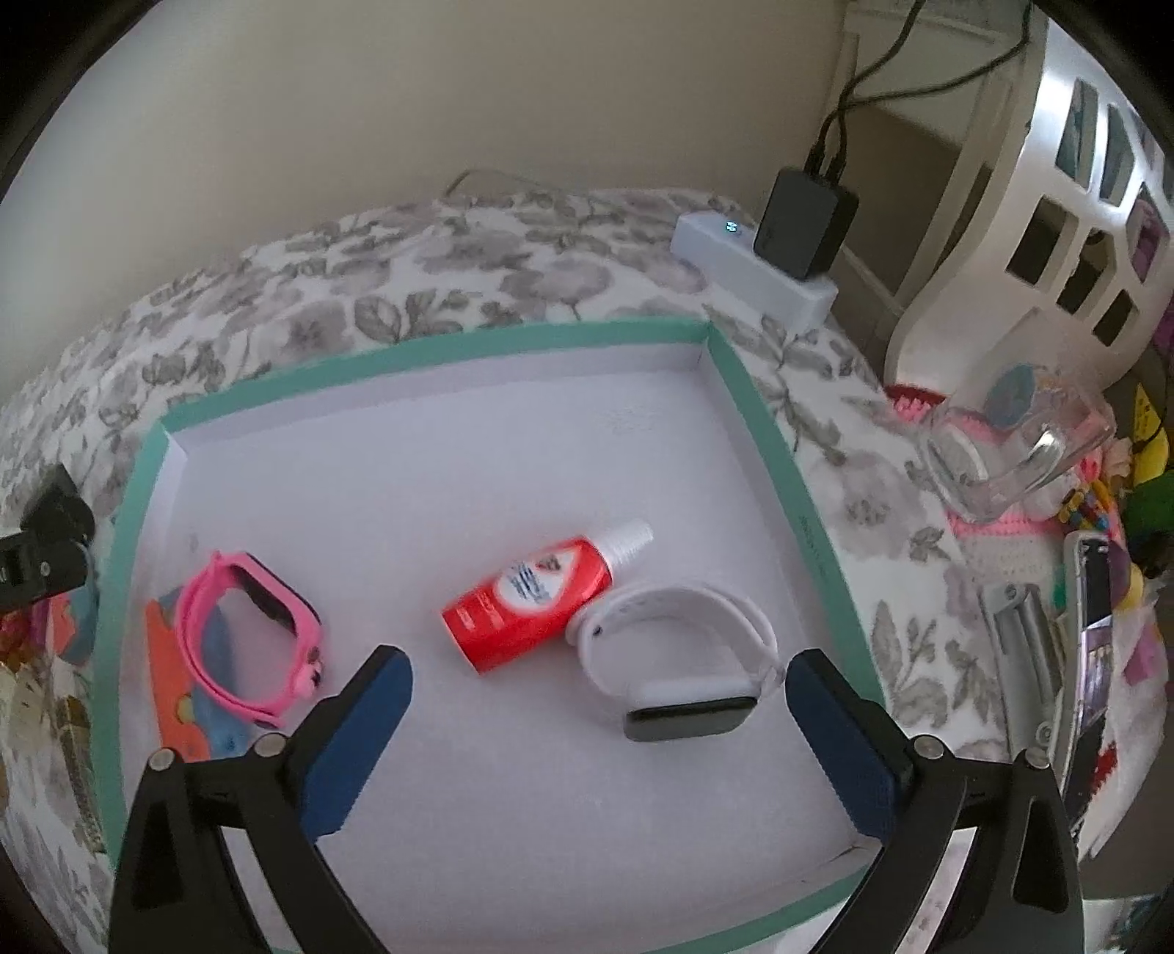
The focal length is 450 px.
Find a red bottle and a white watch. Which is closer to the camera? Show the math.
Red bottle: pixel (515, 610), depth ≈ 12.5 cm
White watch: pixel (662, 710), depth ≈ 10.4 cm
Comparison: 10.4 < 12.5
Answer: white watch
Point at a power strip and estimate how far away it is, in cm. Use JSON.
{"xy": [706, 240], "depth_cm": 24.6}
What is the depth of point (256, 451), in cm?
16.9
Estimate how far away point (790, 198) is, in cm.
18.7
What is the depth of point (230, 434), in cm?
16.8
